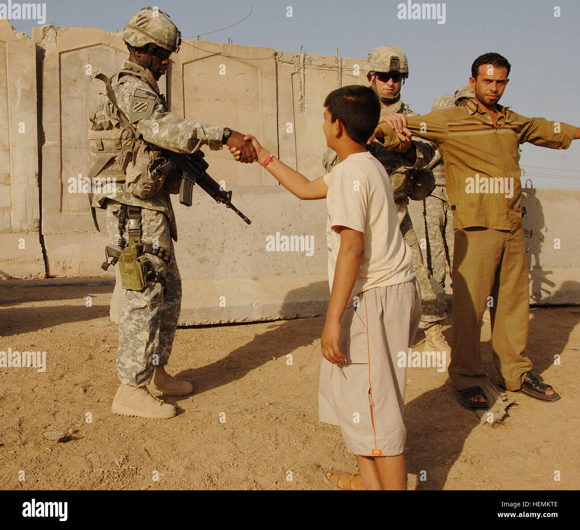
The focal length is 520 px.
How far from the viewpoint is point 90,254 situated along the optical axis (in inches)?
350

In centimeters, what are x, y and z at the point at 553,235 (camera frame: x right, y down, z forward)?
(303, -34, 598)

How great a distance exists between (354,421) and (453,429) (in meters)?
1.29

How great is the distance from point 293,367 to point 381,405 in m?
2.06

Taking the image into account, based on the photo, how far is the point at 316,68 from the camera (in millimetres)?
10430

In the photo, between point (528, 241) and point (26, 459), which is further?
point (528, 241)

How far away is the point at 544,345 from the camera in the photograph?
14.6 feet

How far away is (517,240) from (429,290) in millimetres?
902

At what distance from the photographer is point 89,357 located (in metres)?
4.16

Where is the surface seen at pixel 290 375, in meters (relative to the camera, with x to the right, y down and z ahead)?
(0.00, 0.83, 3.89)

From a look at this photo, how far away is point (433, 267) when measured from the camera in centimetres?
650

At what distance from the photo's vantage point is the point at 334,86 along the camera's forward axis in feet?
34.4

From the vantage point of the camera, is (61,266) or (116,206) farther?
(61,266)

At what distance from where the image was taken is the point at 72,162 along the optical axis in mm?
8883

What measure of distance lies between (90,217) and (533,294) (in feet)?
22.9

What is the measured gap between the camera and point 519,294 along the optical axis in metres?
3.41

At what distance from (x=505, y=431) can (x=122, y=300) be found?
3.41 m

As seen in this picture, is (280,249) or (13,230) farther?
(13,230)

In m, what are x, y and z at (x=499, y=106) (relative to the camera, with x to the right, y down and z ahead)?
(1.37, -1.03, 3.39)

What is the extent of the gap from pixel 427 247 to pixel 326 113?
4.59 m

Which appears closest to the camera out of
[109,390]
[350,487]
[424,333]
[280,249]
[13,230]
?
[350,487]

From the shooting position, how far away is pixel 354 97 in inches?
83.9

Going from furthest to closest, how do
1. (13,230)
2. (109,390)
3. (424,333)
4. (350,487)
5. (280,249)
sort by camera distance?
(13,230) > (280,249) > (424,333) > (109,390) > (350,487)
